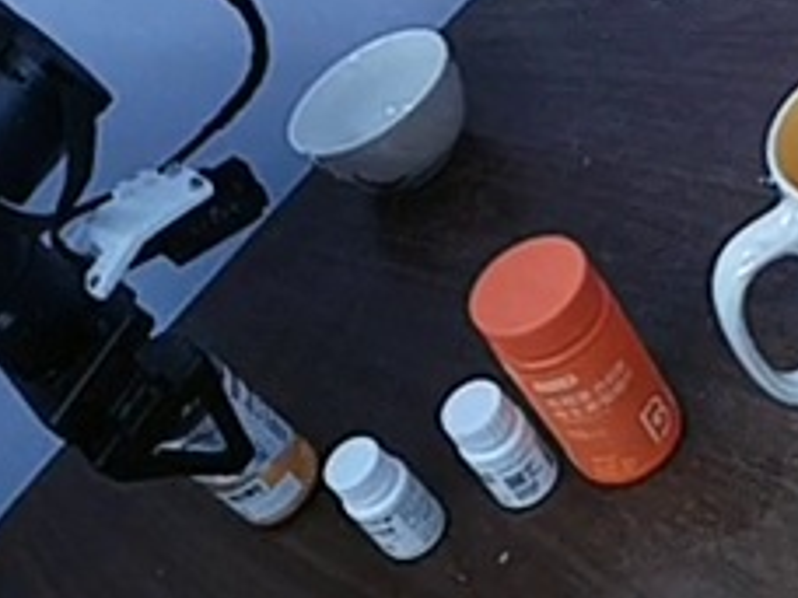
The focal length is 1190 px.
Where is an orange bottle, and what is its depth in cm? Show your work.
Location: (540, 302)
Opposite edges: (526, 396), (631, 326)
Apparent span = √((631 - 526)² + (396 - 326)²) = 126 px
Real span ≈ 5.0 cm
Distance = focal length · real span / apparent span = 1190 · 5.0 / 126 = 47.2 cm
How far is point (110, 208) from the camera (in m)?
0.529
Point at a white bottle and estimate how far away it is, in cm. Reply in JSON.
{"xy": [376, 491], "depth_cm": 52.0}
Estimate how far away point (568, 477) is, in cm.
52.7
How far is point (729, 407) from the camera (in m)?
0.499
